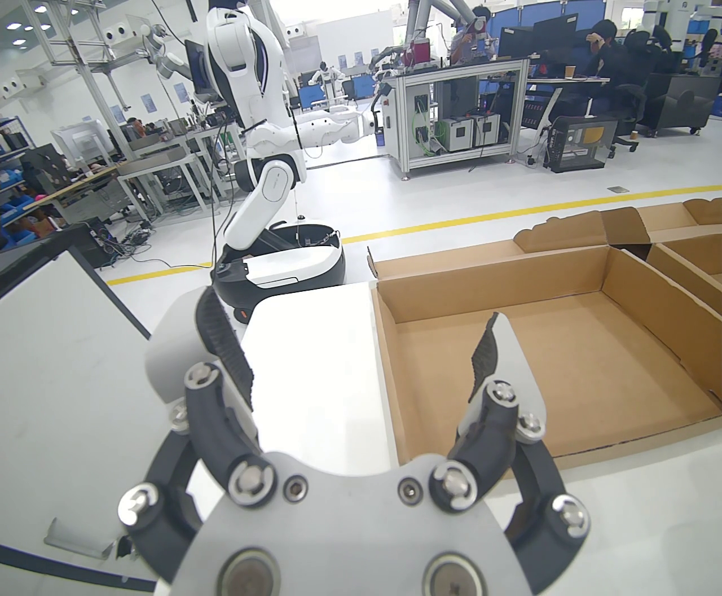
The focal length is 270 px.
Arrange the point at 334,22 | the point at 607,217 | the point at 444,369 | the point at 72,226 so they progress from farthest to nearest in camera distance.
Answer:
the point at 334,22
the point at 72,226
the point at 607,217
the point at 444,369

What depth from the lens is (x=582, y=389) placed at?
0.262 metres

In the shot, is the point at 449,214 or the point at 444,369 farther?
the point at 449,214

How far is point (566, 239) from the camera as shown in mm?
415

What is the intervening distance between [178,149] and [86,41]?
202.9 centimetres

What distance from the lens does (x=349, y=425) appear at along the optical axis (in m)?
0.293

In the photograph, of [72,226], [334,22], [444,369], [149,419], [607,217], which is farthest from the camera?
[334,22]

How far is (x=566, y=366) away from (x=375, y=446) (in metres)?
0.223

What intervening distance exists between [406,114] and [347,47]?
113.01 inches

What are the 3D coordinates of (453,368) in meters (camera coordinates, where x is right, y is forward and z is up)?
(0.117, 0.309, -0.077)

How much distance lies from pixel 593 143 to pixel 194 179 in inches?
168.62

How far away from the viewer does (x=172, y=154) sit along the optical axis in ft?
9.488

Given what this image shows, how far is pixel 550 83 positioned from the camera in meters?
2.145

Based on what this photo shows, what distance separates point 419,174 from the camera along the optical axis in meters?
2.884

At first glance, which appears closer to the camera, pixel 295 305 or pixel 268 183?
pixel 295 305

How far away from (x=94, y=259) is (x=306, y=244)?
2.435m

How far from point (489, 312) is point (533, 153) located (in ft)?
10.676

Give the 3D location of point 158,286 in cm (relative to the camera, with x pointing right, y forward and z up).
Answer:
(-153.2, 208.5, 12.0)

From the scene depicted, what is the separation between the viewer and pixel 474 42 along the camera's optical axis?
2.514m

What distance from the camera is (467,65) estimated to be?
233.2cm

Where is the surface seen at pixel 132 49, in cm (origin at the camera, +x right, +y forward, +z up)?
(-290.1, 317.0, 331.1)

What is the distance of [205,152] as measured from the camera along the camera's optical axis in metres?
3.106
